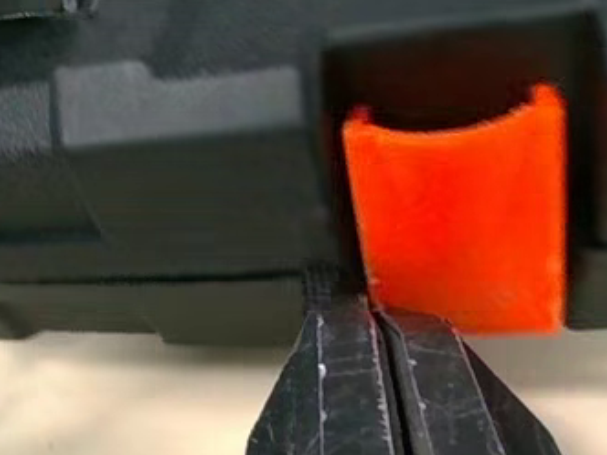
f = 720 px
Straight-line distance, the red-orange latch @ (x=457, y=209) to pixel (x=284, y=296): 3.2cm.
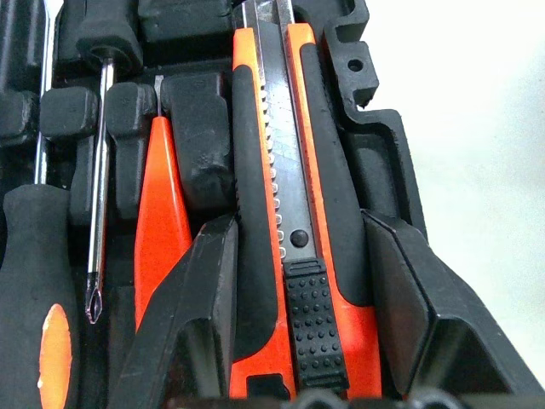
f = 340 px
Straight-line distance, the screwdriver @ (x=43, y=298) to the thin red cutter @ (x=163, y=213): 3.8cm.
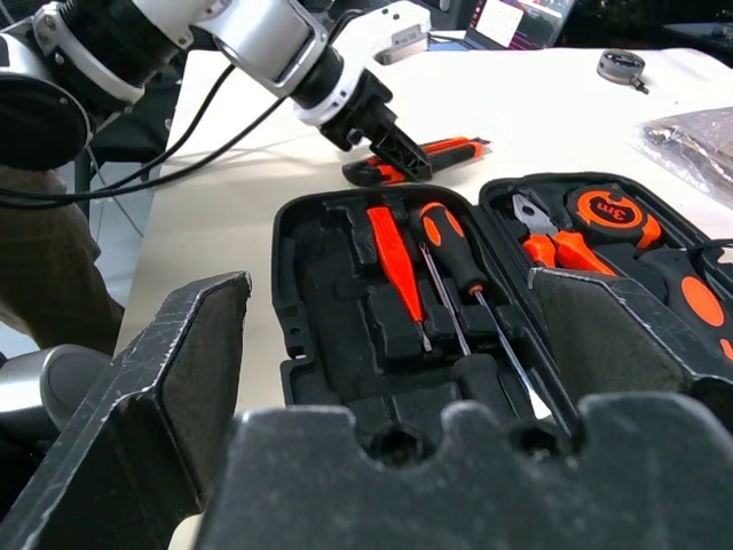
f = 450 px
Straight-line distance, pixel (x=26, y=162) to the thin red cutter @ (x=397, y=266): 24.4cm.
